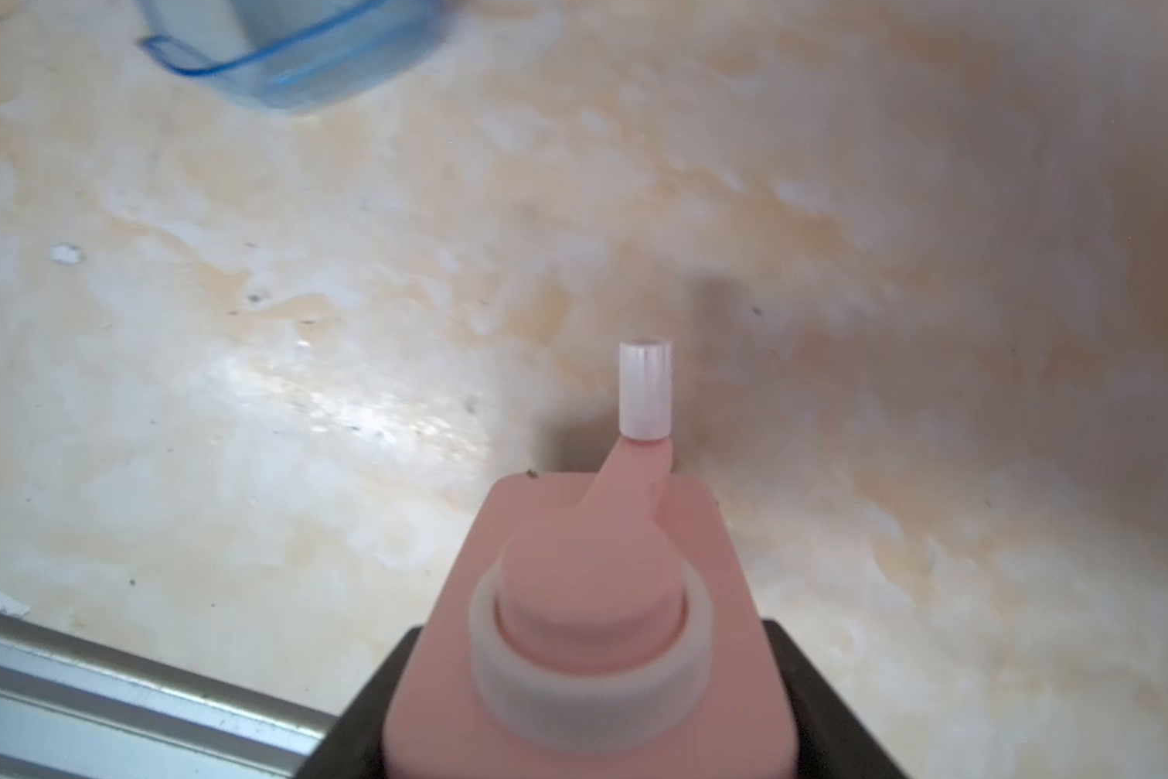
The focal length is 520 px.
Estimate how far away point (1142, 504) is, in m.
0.164
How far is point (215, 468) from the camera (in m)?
0.153
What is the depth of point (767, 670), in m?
0.069
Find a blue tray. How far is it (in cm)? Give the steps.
Location: (291, 18)
Opposite edges: (141, 12), (448, 12)
Apparent size = 448 - 141 = 307 px
Physical size ≈ 7.7 cm
Distance = focal length * physical size / apparent size = 520 * 7.7 / 307 = 13.0 cm
